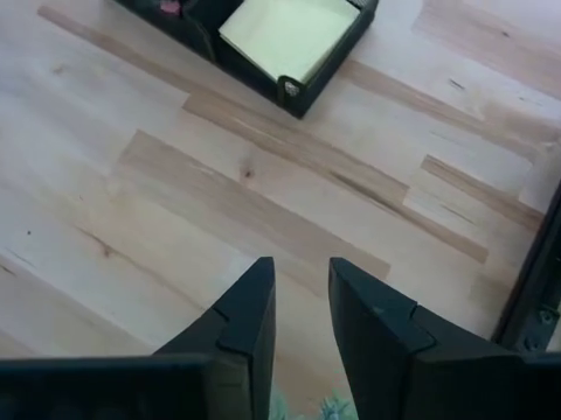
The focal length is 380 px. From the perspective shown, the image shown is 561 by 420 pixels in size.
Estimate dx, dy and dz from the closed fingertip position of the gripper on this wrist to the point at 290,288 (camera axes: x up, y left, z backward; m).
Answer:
(-0.038, 0.002, -0.166)

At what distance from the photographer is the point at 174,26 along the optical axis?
0.30 metres

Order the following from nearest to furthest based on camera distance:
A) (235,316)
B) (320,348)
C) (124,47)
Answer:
1. (235,316)
2. (320,348)
3. (124,47)

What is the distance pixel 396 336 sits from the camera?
0.217 feet

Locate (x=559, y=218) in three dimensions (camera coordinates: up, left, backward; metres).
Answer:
(-0.006, -0.185, -0.254)

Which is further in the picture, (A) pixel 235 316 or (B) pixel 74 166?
(B) pixel 74 166

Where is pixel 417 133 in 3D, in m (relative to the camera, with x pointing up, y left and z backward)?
(0.059, -0.105, -0.294)

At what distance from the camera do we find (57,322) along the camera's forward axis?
272 mm

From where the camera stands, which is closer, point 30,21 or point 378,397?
point 378,397

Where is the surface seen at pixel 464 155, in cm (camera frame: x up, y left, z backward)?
(4.1, -14.0, -29.1)

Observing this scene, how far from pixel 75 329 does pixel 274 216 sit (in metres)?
0.17

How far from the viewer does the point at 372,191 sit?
28.7cm

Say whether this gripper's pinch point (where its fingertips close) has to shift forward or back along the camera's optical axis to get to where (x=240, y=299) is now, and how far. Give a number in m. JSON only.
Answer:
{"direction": "back", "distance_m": 0.032}

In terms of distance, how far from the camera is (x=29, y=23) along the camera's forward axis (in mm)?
314

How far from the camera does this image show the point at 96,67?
30.6 cm

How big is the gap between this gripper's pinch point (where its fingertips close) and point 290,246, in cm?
17.1

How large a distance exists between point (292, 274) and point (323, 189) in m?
0.07

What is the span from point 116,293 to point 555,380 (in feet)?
0.93

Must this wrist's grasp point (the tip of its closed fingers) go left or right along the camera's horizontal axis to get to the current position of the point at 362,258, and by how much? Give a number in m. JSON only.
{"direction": "right", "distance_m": 0.051}

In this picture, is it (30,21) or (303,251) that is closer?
(303,251)

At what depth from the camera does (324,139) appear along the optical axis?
0.29 metres

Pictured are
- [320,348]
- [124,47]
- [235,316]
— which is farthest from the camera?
[124,47]

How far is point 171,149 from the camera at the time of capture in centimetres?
29.4

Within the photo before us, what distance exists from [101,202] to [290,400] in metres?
0.20

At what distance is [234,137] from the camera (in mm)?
295

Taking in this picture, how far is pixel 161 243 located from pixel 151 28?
0.586 feet

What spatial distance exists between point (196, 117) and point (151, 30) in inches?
3.42
